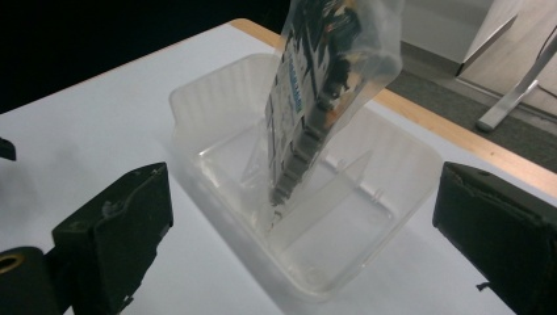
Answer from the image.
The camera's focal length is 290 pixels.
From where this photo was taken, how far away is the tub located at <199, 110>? 314 millimetres
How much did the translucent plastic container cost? I can't tell its price from the photo.
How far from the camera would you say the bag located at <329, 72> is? 152 millimetres
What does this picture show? A clear plastic bag with dark, patterned contents stands tilted in a translucent plastic tub on a white table with a wood-coloured edge, with dark gripper fingers on either side.
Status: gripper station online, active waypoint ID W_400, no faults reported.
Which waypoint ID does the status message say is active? The active waypoint ID is W_400.
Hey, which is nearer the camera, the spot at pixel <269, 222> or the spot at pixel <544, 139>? the spot at pixel <269, 222>
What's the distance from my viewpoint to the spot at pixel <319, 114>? 172 millimetres
